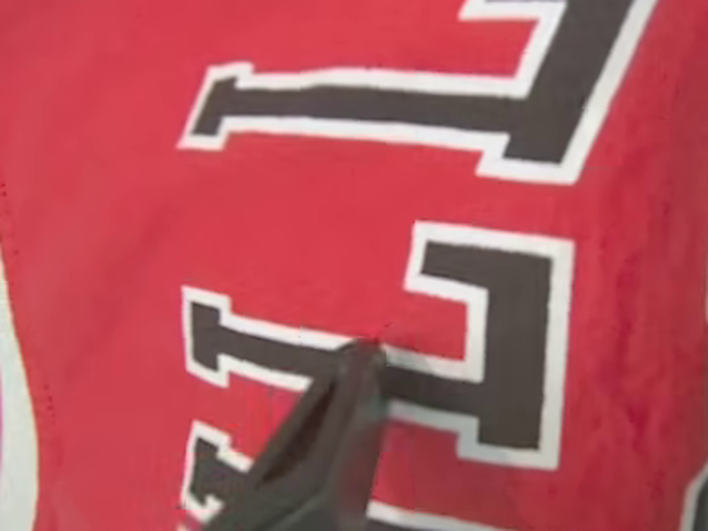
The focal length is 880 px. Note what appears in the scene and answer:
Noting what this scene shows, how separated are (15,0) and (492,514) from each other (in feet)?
0.398

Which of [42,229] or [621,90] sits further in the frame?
[42,229]

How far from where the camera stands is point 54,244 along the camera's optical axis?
16.7 cm

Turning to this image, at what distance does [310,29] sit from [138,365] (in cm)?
6.4

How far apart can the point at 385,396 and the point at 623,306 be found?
3.1 centimetres

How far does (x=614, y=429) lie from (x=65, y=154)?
0.106 m

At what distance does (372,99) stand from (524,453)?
0.153ft

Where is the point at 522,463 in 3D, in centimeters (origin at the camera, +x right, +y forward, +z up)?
(2.0, 10.1, -2.3)

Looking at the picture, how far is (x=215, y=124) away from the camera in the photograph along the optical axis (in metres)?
0.131

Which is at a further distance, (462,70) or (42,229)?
(42,229)

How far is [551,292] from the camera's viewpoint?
98 mm

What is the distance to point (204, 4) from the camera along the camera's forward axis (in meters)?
0.135

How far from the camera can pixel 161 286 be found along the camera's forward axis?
14.3 cm

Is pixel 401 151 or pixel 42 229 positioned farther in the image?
pixel 42 229

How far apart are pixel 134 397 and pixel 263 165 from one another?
5.3 centimetres

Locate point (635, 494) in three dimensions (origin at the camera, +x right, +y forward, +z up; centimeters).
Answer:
(3.4, 10.2, -2.8)

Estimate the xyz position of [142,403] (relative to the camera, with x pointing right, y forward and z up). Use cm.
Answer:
(-3.4, 15.3, -2.3)

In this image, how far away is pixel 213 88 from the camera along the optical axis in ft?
0.431

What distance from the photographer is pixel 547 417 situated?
0.099m

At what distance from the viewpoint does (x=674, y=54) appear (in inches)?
3.73

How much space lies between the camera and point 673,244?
0.099m
